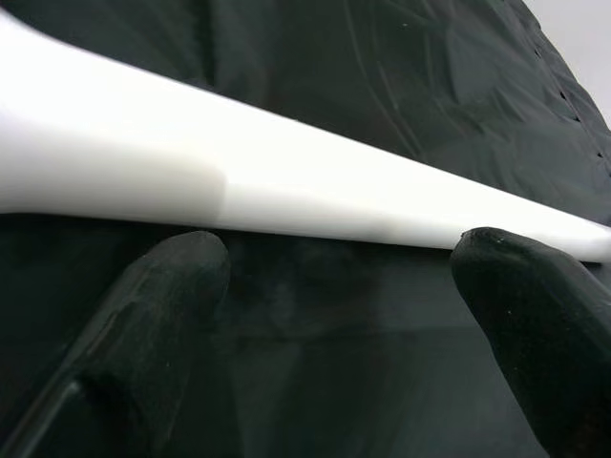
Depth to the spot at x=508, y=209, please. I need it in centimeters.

16.7 centimeters

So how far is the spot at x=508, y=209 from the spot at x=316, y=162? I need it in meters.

0.098 meters

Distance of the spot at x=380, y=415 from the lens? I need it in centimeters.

13.2 centimeters

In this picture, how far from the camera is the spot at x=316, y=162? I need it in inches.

4.6 inches

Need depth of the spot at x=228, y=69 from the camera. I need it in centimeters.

15.0 centimeters

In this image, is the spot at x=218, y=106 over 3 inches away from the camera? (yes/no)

Yes

